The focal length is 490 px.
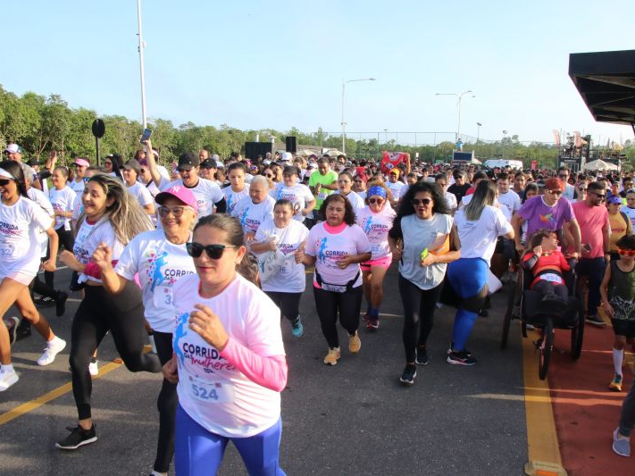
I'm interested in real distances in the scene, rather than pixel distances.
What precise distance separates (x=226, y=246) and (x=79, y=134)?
74.3ft

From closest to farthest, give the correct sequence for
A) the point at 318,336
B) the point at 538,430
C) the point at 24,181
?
the point at 538,430, the point at 24,181, the point at 318,336

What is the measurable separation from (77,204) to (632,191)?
853 centimetres

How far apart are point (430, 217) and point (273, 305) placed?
282cm

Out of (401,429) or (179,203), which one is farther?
(401,429)

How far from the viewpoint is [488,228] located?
5.09 meters

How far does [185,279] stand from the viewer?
2.43m

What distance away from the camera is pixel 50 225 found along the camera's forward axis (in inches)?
193

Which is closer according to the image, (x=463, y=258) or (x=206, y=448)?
(x=206, y=448)

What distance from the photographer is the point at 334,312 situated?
5.07 metres

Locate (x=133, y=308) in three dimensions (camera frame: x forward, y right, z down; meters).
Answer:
(3.57, -1.33, 0.51)

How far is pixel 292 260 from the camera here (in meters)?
5.10

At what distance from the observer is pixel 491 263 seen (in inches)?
304

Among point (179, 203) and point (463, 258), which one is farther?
point (463, 258)

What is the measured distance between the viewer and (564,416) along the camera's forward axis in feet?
13.3

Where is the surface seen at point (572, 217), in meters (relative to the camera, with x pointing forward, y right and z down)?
(6.00, 3.19, -0.26)

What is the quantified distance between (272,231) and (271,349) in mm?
3144

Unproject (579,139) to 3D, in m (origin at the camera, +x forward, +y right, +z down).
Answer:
(47.10, 25.64, -9.63)

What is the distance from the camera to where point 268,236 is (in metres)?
5.14

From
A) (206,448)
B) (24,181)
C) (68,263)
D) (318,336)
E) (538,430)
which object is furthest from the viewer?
(318,336)

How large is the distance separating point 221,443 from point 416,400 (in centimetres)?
245

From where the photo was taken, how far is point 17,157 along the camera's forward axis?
9533mm

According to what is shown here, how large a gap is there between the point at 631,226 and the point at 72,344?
23.6 feet
